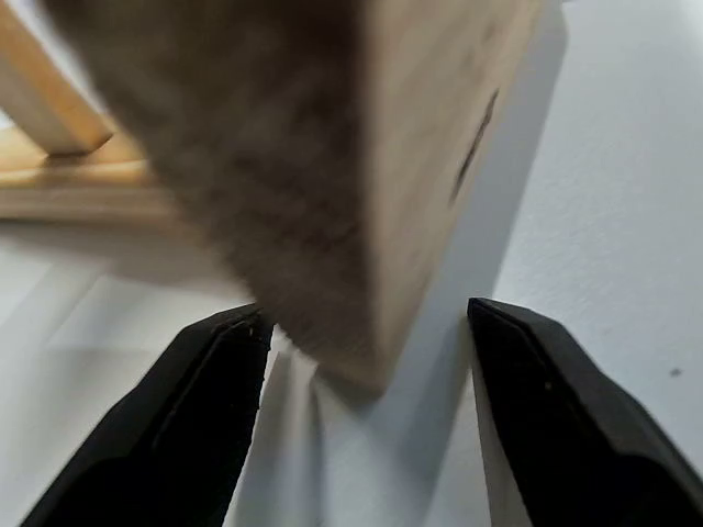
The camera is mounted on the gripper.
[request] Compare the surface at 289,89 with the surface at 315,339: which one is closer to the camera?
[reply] The surface at 289,89
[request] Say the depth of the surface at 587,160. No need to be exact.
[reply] About 5 inches
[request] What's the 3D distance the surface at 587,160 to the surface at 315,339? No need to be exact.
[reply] About 5 inches
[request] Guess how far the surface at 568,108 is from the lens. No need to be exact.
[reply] About 5 inches
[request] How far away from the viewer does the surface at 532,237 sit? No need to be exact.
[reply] About 4 inches
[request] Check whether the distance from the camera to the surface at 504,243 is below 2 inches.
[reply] No
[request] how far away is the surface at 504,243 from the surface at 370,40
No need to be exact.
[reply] About 3 inches
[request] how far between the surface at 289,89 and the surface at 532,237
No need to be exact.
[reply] About 4 inches
